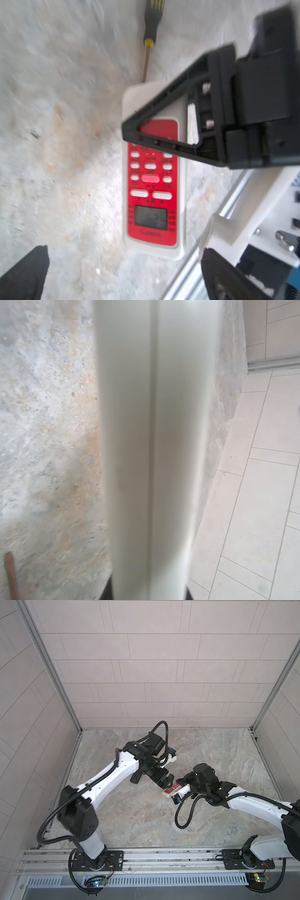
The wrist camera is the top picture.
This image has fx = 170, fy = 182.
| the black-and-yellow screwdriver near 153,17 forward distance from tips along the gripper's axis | 247 mm |
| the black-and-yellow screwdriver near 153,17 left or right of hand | right |
